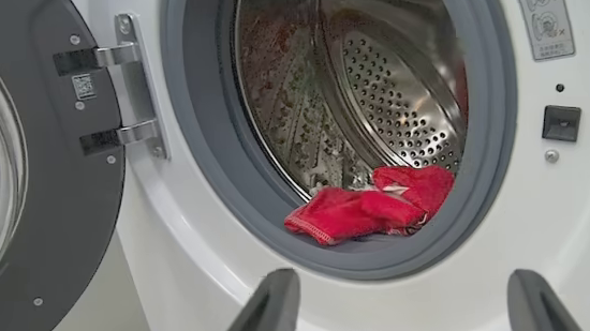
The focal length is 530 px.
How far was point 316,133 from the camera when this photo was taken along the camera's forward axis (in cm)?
81.9

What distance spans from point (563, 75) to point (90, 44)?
404 mm

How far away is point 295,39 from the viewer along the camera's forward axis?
2.673 ft

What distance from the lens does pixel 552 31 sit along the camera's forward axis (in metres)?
0.30

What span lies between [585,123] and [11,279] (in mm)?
486

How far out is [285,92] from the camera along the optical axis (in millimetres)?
798

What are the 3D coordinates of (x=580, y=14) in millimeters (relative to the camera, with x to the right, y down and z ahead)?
(161, -88, 290)

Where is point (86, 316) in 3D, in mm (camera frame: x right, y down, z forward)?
(-394, 288, 1040)

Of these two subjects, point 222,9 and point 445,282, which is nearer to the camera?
point 445,282

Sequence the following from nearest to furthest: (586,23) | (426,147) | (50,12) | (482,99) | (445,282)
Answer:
(586,23) → (482,99) → (445,282) → (50,12) → (426,147)

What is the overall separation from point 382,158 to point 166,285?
39.4 cm

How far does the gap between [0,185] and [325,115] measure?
1.564 feet

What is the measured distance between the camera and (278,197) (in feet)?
1.87

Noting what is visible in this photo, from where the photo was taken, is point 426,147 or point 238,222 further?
point 426,147

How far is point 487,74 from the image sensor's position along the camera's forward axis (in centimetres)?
33.2

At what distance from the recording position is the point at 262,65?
75.4 centimetres

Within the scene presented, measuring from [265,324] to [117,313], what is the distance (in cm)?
104.1

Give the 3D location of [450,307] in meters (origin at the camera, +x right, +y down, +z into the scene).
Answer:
(0.126, 0.117, 0.413)

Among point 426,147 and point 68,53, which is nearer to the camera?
point 68,53

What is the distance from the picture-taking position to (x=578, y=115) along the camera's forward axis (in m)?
0.30

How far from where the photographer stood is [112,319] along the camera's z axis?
102.0cm

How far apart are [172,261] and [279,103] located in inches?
11.27

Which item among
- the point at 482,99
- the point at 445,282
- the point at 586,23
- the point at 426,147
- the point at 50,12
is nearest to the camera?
the point at 586,23
